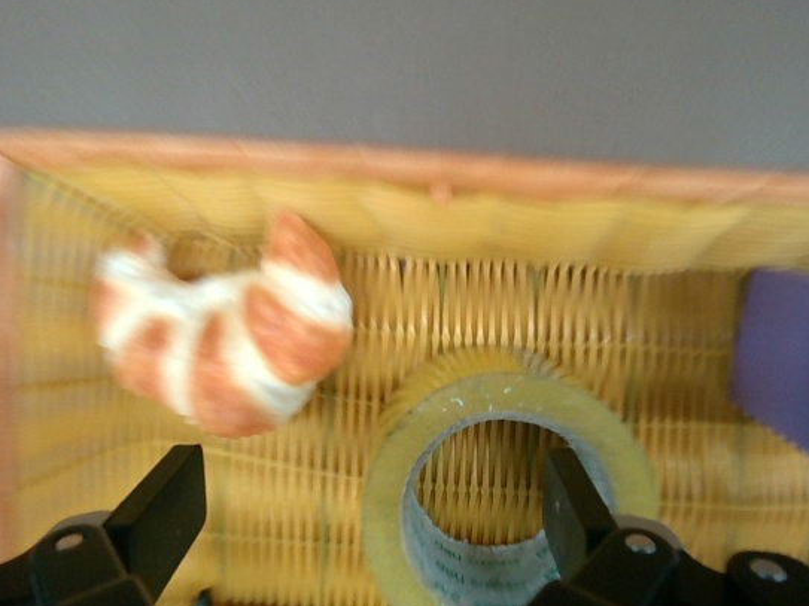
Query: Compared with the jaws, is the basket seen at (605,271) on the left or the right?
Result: Right
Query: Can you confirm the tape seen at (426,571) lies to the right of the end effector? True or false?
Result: True
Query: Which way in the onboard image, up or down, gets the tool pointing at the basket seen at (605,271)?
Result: Up
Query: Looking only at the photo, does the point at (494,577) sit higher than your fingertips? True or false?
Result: False
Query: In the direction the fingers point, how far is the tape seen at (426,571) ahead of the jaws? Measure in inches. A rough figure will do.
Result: Approx. 2 in
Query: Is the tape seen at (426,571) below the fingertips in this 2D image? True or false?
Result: True
